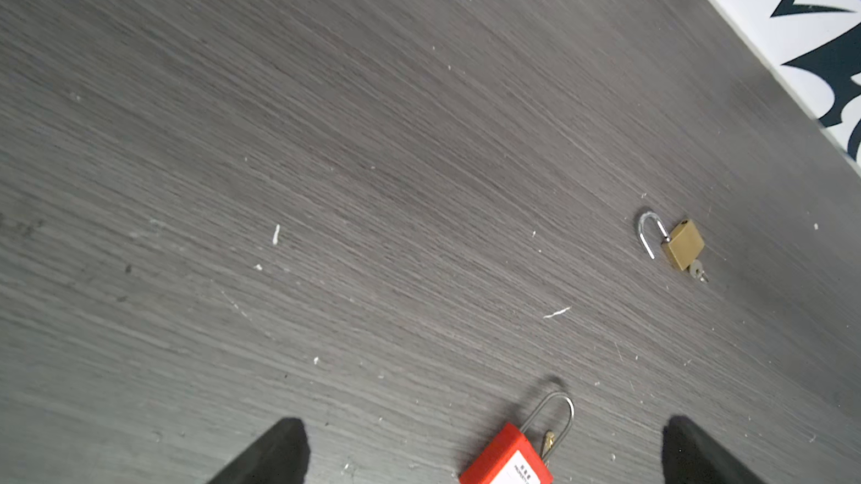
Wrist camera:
Operator: Would the shackle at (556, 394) survive a crop that discards everything to the left of the gripper?
Robot: Yes.
Operator: If the image were displayed upside down on a monitor, which of the red padlock or the shackle would a viewer see further up the screen?
Robot: The red padlock.
Operator: Shifting the gripper to the camera's right: is that moving closer to the shackle?
Robot: Yes.
